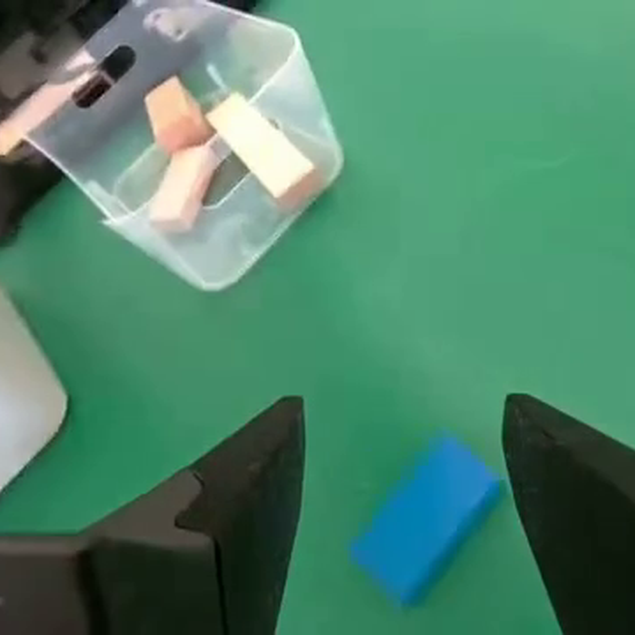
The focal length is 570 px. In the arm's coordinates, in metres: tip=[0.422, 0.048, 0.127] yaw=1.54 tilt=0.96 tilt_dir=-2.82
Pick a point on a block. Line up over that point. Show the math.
Block: at (436, 508)
Going straight down, the gripper lands at: (533, 528)
Gap right in the image ≈ -0.032 m
Gap up in the image ≈ 0.007 m
Image right, in the arm's axes = (cos(yaw), sin(yaw)) = (cos(1.54), sin(1.54)) = (0.031, 1.000)
Image up, in the arm's axes = (-sin(yaw), cos(yaw)) = (-1.000, 0.031)
Move = gap right × image right + gap up × image up = -0.032 × (0.031, 1.000) + 0.007 × (-1.000, 0.031) = (-0.008, -0.032) m
New position = tip + move = (0.422, 0.048) + (-0.008, -0.032) = (0.414, 0.016) m
Distance to move = √((-0.008)² + (-0.032)²) = 0.033 m
Lined up to begin with (within 0.02 m)? 0.033 ≥ 0.02, so no
